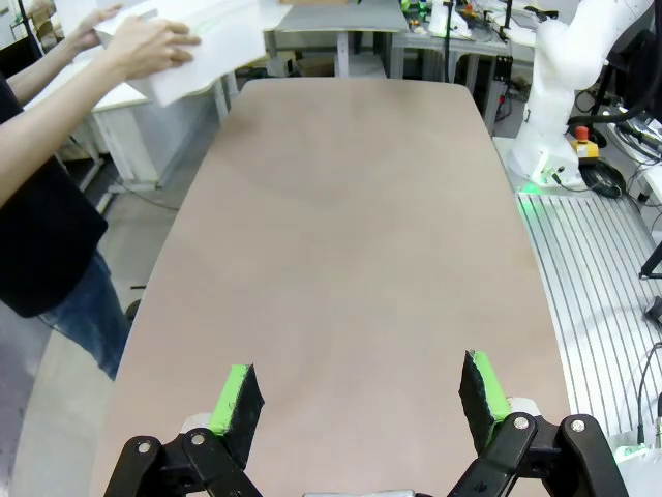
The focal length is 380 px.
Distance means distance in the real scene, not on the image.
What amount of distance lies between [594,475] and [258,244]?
1.799 feet

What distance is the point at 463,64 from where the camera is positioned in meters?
2.161

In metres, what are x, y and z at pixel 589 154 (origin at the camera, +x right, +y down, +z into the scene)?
(0.741, -0.288, 0.872)

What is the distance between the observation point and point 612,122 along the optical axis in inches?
34.79

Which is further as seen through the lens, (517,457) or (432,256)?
(432,256)

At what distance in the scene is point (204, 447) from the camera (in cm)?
8.6

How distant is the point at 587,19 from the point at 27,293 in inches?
46.68

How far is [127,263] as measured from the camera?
1.762 m

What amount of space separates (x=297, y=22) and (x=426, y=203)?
1.610 m

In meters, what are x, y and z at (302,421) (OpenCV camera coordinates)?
(-0.033, 0.193, 0.405)

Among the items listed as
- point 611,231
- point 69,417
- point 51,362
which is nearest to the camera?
point 611,231

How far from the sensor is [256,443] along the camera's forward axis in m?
0.388

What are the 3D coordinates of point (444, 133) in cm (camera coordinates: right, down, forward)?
(24.7, -26.6, 76.4)

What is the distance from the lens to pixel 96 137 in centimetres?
213.9

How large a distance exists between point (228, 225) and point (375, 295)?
0.894 feet

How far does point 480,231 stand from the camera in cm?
57.9

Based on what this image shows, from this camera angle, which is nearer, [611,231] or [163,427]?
[163,427]

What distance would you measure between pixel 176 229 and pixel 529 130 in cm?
82.2

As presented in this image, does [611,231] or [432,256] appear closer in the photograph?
[432,256]

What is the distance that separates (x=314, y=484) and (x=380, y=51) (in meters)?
2.253

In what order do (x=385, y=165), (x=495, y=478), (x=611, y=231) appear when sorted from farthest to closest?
(x=611, y=231) → (x=385, y=165) → (x=495, y=478)

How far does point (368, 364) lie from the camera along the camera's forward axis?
1.470 ft

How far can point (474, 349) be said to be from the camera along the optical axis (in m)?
0.452
